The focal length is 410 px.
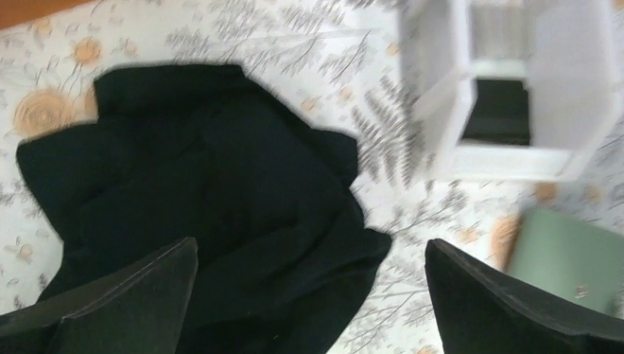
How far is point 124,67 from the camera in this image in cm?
25.5

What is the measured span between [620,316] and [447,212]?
0.566 ft

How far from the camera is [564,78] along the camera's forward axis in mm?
312

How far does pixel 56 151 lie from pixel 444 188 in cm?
26.7

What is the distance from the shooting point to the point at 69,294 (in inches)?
3.65

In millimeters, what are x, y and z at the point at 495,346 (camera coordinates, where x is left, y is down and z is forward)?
(-43, 39, 91)

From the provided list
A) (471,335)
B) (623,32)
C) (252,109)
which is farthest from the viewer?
(623,32)

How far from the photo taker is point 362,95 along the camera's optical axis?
32.6 cm

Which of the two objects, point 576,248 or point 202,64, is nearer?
point 202,64

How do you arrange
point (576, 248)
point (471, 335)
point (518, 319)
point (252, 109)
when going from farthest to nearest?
point (576, 248) → point (252, 109) → point (471, 335) → point (518, 319)

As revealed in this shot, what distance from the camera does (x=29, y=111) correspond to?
0.937 feet

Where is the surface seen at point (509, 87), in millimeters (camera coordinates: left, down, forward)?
(-167, -75, 344)

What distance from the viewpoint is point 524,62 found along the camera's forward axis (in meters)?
0.355

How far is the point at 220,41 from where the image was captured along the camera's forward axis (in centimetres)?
31.7

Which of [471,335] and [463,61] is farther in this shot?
[463,61]

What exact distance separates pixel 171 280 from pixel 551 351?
0.102 metres

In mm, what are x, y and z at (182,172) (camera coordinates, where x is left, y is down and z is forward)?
(70, -2, 219)

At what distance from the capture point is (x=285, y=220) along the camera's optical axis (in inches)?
8.81

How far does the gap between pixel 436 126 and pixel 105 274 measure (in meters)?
0.230

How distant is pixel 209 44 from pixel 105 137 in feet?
0.397

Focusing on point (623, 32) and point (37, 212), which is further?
point (623, 32)

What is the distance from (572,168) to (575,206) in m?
0.057

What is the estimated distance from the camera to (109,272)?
0.730 ft
